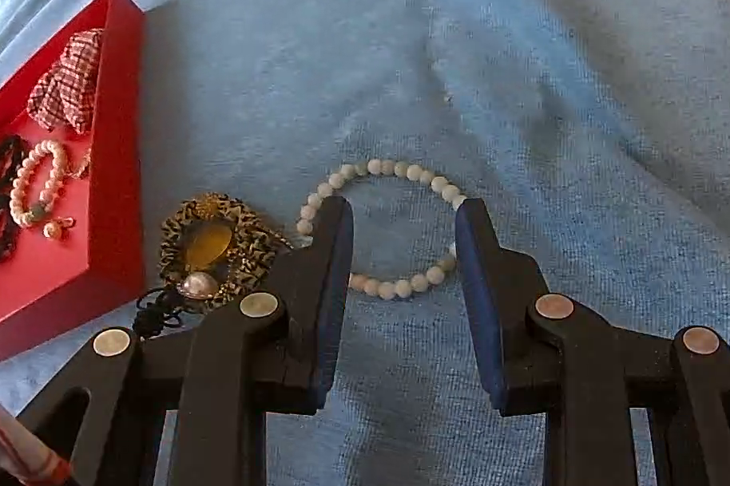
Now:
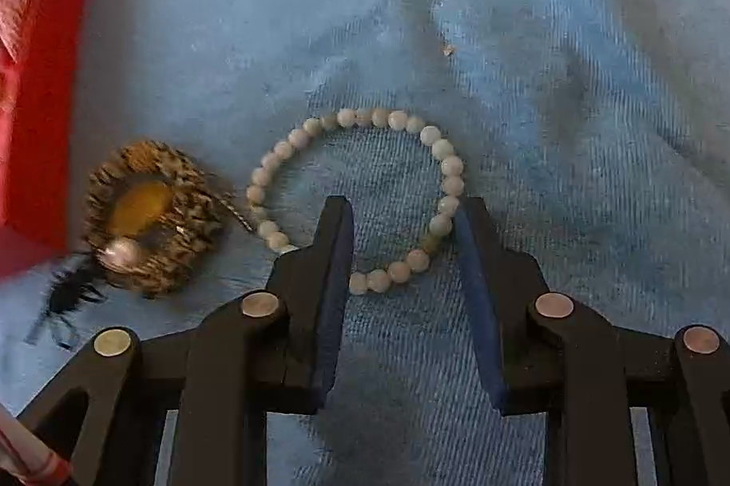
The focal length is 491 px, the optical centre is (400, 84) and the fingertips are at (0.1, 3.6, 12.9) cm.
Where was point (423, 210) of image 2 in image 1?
[435, 226]
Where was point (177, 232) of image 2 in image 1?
[241, 263]
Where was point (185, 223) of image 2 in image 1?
[247, 254]
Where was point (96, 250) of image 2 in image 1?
[173, 284]
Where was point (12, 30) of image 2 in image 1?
[75, 108]
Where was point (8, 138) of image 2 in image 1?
[84, 199]
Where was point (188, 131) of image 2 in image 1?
[243, 183]
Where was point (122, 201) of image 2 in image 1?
[193, 243]
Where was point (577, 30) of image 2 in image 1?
[550, 69]
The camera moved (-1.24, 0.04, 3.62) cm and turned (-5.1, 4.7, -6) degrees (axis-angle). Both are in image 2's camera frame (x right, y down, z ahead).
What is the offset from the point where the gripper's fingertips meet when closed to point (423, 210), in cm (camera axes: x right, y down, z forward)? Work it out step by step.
Same point in image 1: (435, 226)
Lens distortion: small
Corrected for the turn = (435, 226) rotated by (5.1, -4.7, 6) degrees = (382, 180)
Disparity in x = 382 - 423 = -41 px
Pixels from centre = 382 - 400 = -18 px
Depth = (focal length * move right - pixels from centre * move ahead) / disparity = (491 * (-1.24) - (-18) * 3.62) / (-41) = (-608.84 - (-65.16)) / (-41) = -543.68 / (-41) = 13.3 cm
Right of the camera = (x - centre x) * depth / focal length = (423 - 400) * 13.3 / 491 = 0.6 cm
Down from the camera = (y - centre y) * depth / focal length = (210 - 84) * 13.3 / 491 = 3.4 cm
From the fingertips = (right, down, depth) - fingertips = (0.6, 3.4, 13.3) - (0.1, 3.6, 12.9) = (0.5, -0.2, 0.4) cm
If I closed now, would that point be between the fingertips? yes
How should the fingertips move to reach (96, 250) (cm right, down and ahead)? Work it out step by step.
Same point in image 1: (173, 284)
Lens distortion: large, but it has little effect on this depth
Corrected for the turn = (173, 284) rotated by (5.1, -4.7, 6) degrees = (112, 215)
Disparity in y = 215 - 250 = -35 px
Pixels from centre = 215 - 84 = 131 px
Depth = (focal length * move down - pixels from centre * move ahead) / disparity = (491 * 0.04 - 131 * 3.62) / (-35) = (19.64 - 474.22) / (-35) = -454.58 / (-35) = 13.0 cm
Right of the camera: about -9.8 cm
Down from the camera: about 5.4 cm
From the fingertips = (right, down, depth) - fingertips = (-9.8, 5.4, 13.0) - (0.1, 3.6, 12.9) = (-9.9, 1.8, 0.1) cm
If I closed now, would that point be between the fingertips? no
